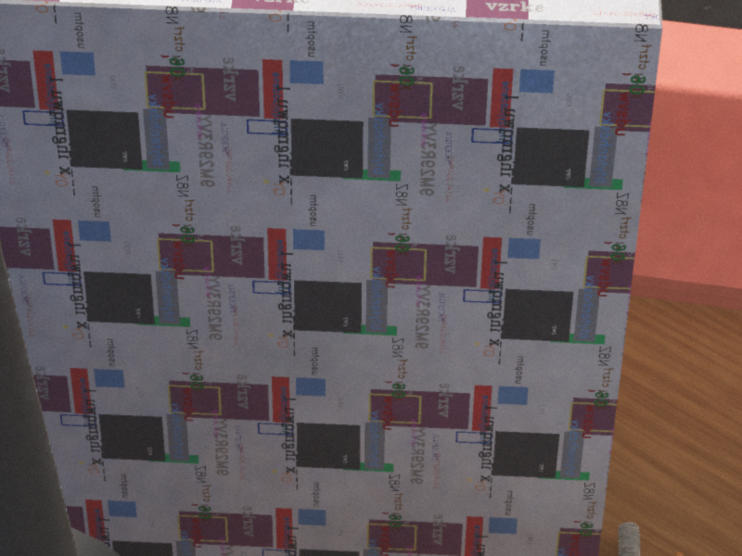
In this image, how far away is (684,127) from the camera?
100.1cm

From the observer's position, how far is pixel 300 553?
0.793 m

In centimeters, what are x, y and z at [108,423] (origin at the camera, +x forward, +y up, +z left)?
(75.2, -4.7, 8.5)

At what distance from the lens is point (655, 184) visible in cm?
97.4

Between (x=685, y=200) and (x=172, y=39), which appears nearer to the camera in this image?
(x=172, y=39)

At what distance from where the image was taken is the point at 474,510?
0.773 metres

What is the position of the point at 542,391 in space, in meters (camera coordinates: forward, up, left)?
(0.731, -0.036, -0.054)

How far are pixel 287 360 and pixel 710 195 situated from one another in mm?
300

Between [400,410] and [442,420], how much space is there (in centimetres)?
1.4

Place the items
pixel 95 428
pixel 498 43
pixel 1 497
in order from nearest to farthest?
pixel 1 497
pixel 498 43
pixel 95 428

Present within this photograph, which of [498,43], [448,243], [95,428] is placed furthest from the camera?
[95,428]

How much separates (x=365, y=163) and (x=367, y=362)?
0.271ft

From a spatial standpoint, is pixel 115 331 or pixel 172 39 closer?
pixel 172 39

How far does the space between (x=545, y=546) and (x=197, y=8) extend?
246 millimetres

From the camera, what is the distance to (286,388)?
2.415ft

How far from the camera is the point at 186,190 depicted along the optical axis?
0.679 m

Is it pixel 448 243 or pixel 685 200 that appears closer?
pixel 448 243

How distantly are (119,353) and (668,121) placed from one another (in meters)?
0.356

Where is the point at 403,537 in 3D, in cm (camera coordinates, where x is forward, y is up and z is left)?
(78.4, -8.7, -1.1)

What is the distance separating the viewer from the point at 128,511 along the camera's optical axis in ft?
2.566

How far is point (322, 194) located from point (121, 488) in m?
0.151

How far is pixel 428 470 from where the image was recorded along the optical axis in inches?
29.91

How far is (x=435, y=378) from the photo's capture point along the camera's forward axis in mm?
729
